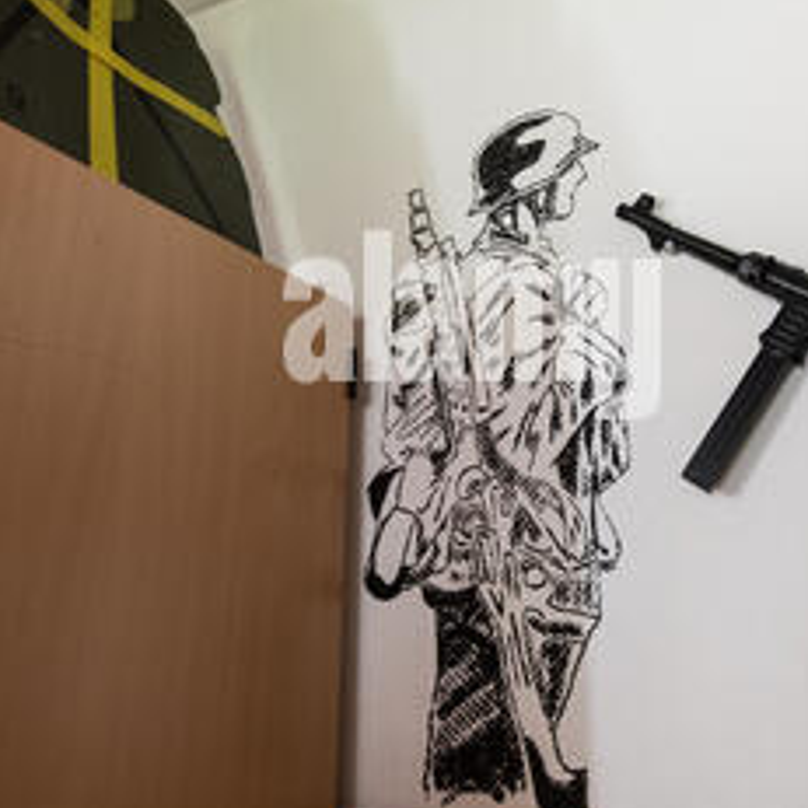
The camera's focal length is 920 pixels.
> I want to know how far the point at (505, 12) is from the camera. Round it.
1.34 m
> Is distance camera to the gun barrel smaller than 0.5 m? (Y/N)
N
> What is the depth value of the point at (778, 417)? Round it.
1.04 m
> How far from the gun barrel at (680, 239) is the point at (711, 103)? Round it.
0.19 m
